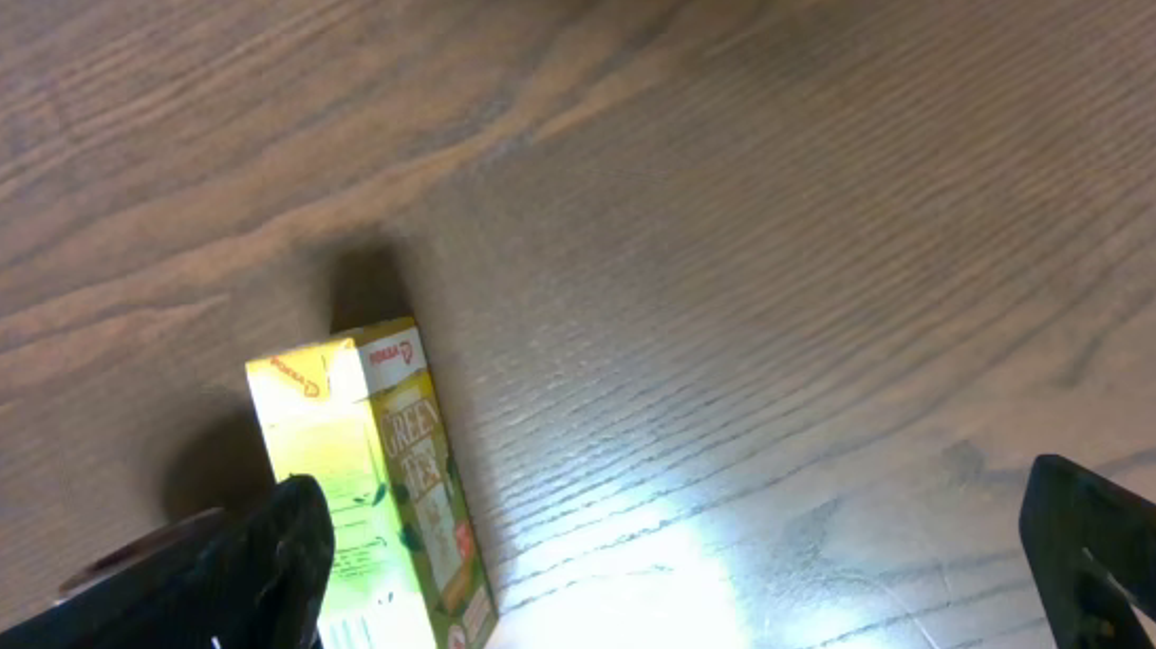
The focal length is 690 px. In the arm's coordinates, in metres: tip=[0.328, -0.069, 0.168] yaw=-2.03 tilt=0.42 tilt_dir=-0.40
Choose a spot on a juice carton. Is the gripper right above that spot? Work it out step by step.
Juice carton: at (345, 402)
Where the gripper would land: (675, 360)
Offset right in the picture ≈ -0.106 m
Offset up in the picture ≈ -0.008 m
Picture right, in the arm's axes = (cos(yaw), sin(yaw)) = (cos(-2.03), sin(-2.03)) = (-0.443, -0.896)
Picture up, in the arm's axes = (-sin(yaw), cos(yaw)) = (0.896, -0.443)
Move = offset right · picture right + offset up · picture up = -0.106 · (-0.443, -0.896) + (-0.008) · (0.896, -0.443) = (0.040, 0.099) m
New position = tip + move = (0.328, -0.069) + (0.040, 0.099) = (0.368, 0.030) m
Distance to move = √(0.040² + 0.099²) = 0.107 m
Lined up (within 0.02 m)? 0.107 ≥ 0.02, so no
